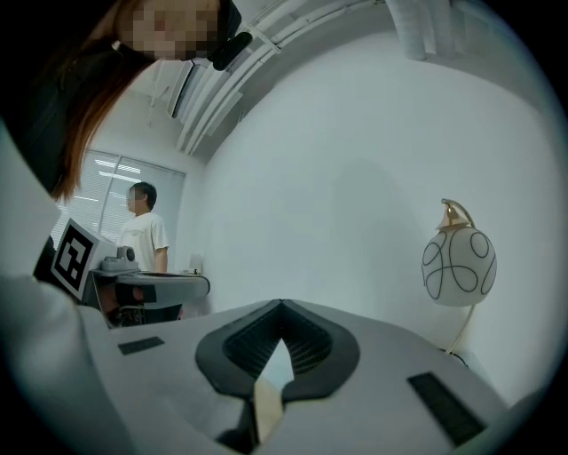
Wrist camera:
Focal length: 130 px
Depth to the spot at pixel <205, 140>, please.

180.2 cm

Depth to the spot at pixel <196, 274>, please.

135.8 cm

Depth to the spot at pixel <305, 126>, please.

62.2 cm

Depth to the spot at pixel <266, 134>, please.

86.0 cm

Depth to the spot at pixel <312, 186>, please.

55.4 cm

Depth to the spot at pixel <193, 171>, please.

180.1 cm

